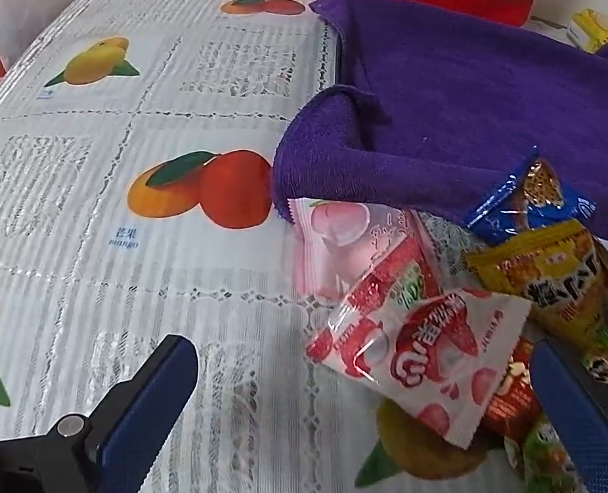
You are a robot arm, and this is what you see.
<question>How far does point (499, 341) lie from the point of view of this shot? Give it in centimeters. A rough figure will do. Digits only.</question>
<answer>15</answer>
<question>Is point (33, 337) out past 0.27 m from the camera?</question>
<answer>no</answer>
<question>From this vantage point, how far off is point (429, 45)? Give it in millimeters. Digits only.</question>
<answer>301</answer>
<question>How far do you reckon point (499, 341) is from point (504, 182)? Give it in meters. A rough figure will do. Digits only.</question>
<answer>0.08</answer>
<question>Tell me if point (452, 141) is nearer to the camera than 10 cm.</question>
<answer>no</answer>
